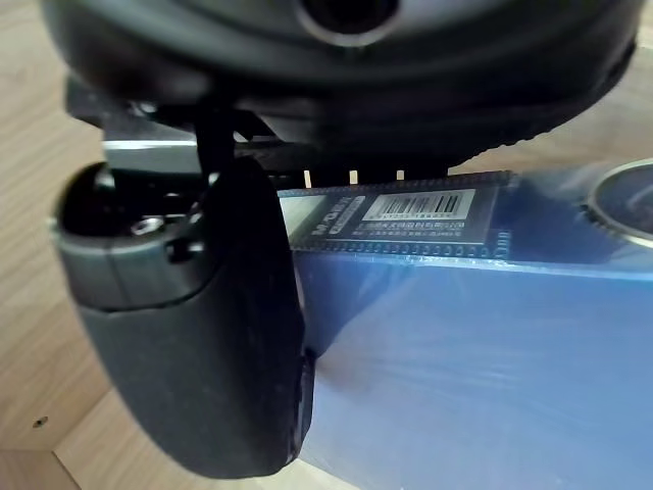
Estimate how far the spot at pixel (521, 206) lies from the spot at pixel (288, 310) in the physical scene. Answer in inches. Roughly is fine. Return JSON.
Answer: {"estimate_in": 2}
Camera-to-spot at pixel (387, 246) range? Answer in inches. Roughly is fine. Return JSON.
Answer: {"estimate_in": 3}
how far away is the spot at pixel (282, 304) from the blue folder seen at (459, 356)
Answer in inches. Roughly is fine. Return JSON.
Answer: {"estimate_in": 2}
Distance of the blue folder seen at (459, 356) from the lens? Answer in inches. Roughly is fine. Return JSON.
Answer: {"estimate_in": 3}
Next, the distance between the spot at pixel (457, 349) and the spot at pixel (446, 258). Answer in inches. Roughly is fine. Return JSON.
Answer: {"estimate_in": 1}
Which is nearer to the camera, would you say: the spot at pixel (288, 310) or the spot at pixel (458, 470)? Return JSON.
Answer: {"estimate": "spot at pixel (288, 310)"}
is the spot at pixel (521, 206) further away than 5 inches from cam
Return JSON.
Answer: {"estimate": false}
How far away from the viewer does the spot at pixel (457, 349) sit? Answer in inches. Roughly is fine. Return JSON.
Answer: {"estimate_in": 3}
